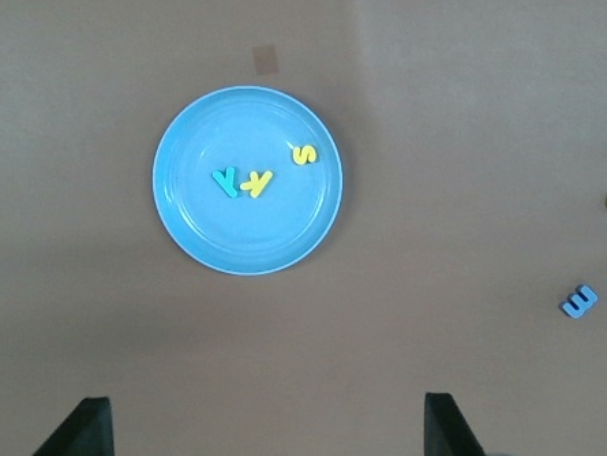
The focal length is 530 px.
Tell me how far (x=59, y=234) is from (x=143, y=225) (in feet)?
0.31

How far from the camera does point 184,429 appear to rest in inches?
24.39

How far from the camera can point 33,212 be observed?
576mm

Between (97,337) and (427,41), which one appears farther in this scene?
(97,337)

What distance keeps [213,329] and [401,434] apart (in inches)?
9.88

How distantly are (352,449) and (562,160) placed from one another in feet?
1.33

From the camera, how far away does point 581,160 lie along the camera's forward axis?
0.57 metres

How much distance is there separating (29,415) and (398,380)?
0.43m

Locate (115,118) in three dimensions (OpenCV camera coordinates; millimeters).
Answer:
(-201, -118, 560)

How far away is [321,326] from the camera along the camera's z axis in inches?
23.65

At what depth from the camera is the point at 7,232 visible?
579 mm

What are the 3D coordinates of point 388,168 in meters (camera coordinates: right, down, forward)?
(0.092, -0.065, 0.572)

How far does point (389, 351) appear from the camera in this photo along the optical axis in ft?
1.99

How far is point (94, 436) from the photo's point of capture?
5.51 inches

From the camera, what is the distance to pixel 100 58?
550 mm

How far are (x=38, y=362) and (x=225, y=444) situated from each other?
9.17 inches

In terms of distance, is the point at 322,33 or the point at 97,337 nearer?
the point at 322,33

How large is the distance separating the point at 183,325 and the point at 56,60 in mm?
317

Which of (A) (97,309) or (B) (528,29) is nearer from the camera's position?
(B) (528,29)

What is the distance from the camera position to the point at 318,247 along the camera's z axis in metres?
0.59

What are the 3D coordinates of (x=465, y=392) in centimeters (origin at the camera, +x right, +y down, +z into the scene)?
(18.7, 18.9, 61.6)
